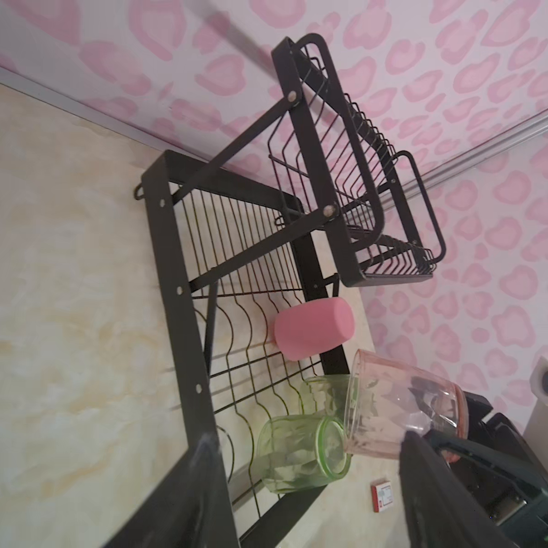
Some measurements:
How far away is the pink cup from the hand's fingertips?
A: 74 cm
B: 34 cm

B

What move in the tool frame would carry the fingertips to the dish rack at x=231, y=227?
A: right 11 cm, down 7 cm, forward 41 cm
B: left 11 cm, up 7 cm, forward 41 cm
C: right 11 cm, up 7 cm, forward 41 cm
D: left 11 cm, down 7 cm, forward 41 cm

D

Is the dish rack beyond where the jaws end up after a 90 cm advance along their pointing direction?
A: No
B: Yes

A

